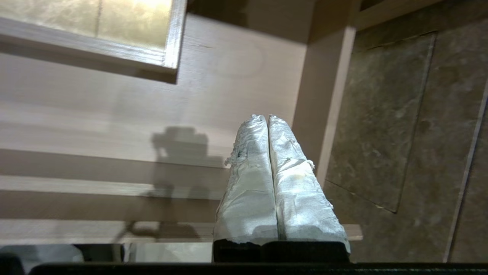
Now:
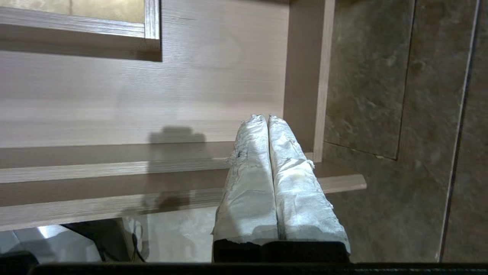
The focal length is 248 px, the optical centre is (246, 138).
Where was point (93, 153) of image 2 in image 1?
[96, 167]
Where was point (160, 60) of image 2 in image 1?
[174, 83]
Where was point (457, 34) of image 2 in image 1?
[468, 101]
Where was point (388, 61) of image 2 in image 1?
[397, 113]
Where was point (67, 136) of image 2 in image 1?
[73, 145]
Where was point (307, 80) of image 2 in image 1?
[315, 120]
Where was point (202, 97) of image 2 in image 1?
[210, 123]
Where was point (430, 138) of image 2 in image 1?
[432, 198]
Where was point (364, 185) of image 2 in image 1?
[360, 236]
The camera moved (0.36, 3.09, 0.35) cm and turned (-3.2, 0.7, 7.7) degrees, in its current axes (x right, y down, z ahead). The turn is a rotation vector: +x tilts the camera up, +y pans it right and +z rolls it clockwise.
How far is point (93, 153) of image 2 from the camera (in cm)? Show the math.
In image 1: (96, 167)
Lens distortion: small
Without the rotation = (96, 167) rotated by (3.2, -0.7, -7.7) degrees = (97, 173)
Disparity in y = 173 − 153 = 20 px
Pixels from centre = 173 − 138 = 35 px
Depth = (focal length × move down − pixels from centre × move ahead) / disparity = (248 × 3.09 − 35 × 0.35) / 20 = (766.32 − 12.25) / 20 = 754.07 / 20 = 37.7 cm
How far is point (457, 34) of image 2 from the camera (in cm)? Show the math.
In image 1: (468, 101)
Lens distortion: small
Without the rotation = (468, 101) rotated by (3.2, -0.7, -7.7) degrees = (458, 58)
Disparity in y = 58 − 34 = 24 px
Pixels from centre = 58 − 138 = -80 px
Depth = (focal length × move down − pixels from centre × move ahead) / disparity = (248 × 3.09 − (-80) × 0.35) / 24 = (766.32 − (-28)) / 24 = 794.32 / 24 = 33.1 cm
